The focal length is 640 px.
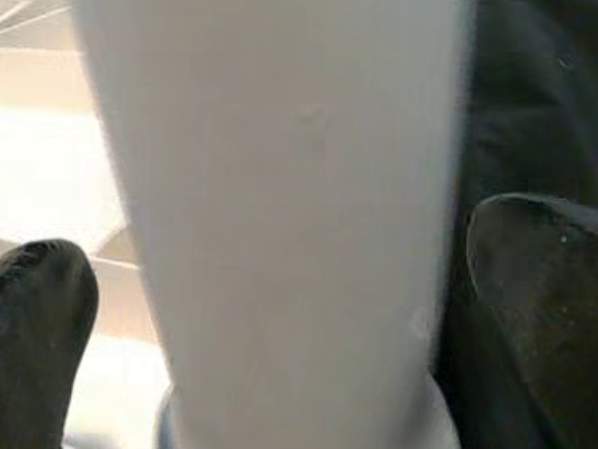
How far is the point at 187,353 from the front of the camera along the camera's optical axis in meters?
0.084

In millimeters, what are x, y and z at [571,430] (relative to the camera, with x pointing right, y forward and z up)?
(33, 85, -25)

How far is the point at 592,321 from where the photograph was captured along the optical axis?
7.9cm

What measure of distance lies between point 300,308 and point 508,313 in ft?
0.124

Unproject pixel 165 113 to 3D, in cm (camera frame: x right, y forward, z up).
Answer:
(-1.4, 6.6, 1.2)

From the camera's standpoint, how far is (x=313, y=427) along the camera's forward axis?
0.090m

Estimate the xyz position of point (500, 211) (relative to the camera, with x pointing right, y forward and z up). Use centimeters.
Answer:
(3.0, 9.9, 0.2)

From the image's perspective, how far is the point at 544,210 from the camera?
0.088 m

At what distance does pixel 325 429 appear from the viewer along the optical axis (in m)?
0.089

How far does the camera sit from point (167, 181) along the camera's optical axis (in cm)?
6.9

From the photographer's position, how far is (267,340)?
78 mm

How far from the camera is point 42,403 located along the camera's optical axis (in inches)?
3.16

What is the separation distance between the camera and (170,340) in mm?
87
